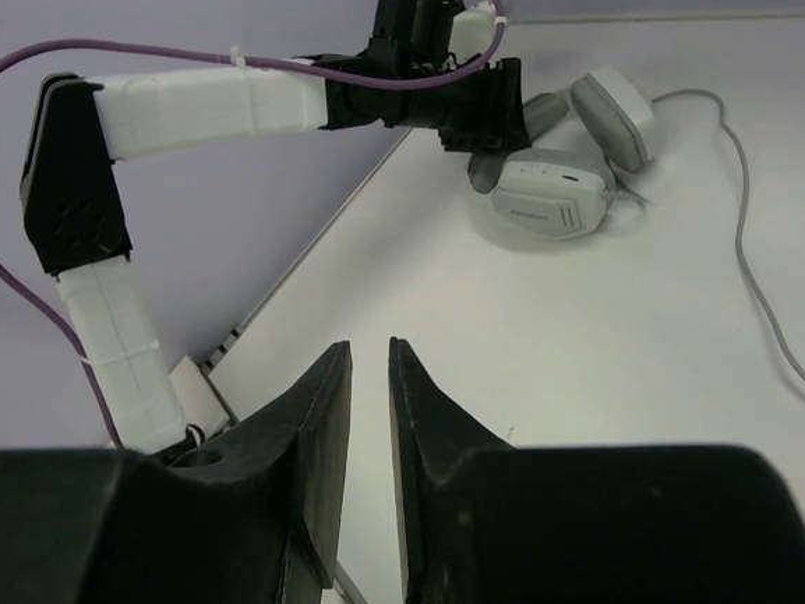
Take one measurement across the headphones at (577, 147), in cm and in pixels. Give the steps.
Real size ≈ 16.3 cm
Endpoints: (509, 218), (636, 88)
Apparent size = √((636 - 509)² + (218 - 88)²) = 182 px
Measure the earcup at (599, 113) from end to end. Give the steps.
Real size ≈ 10.3 cm
Endpoints: (576, 82), (641, 168)
Apparent size = √((641 - 576)² + (168 - 82)²) = 108 px
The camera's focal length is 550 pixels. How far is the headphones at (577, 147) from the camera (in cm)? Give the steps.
Distance from the camera = focal length × real size / apparent size = 550 × 16.3 / 182 = 49.3 cm
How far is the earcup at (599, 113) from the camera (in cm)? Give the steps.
Distance from the camera = focal length × real size / apparent size = 550 × 10.3 / 108 = 52.5 cm
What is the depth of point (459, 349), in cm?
54.9
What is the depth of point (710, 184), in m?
0.494
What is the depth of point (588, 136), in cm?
61.0
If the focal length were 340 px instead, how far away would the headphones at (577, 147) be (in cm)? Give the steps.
Distance from the camera = focal length × real size / apparent size = 340 × 16.3 / 182 = 30.5 cm
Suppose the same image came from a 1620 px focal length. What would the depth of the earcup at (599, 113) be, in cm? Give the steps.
Distance from the camera = focal length × real size / apparent size = 1620 × 10.3 / 108 = 154.5 cm
